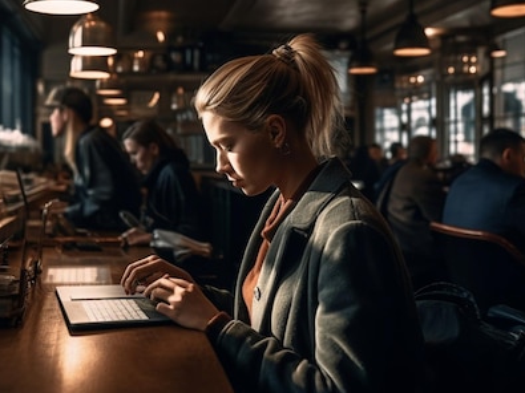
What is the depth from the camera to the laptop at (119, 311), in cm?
194.9
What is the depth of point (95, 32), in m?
3.898
